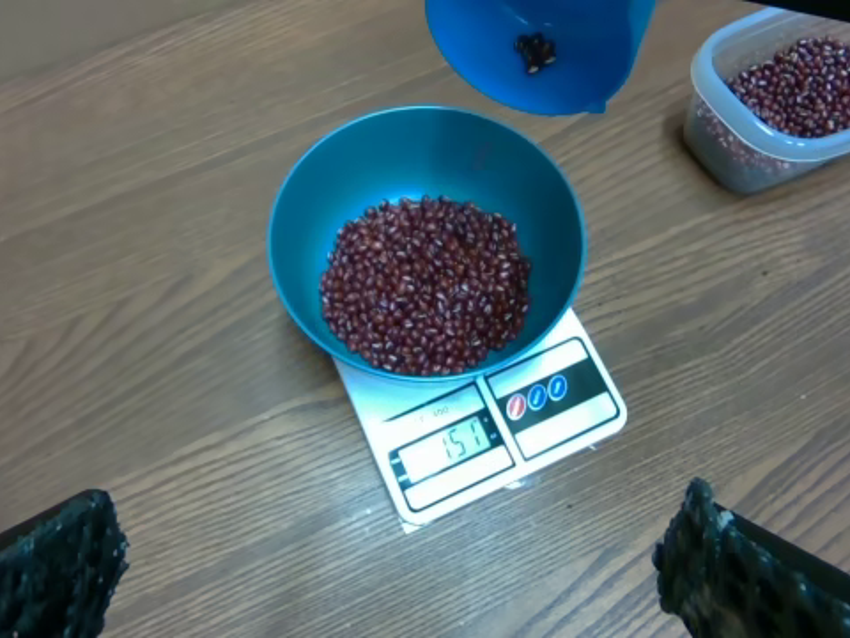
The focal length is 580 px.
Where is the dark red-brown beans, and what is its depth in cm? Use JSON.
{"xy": [427, 282], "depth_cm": 33.8}
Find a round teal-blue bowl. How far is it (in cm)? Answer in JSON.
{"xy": [298, 231], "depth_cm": 33.3}
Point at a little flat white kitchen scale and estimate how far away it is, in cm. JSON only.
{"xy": [564, 406], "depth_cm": 35.0}
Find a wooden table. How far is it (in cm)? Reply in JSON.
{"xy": [45, 266], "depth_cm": 41.6}
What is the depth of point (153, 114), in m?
0.473
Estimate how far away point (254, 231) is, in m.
0.425
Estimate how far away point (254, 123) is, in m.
0.467
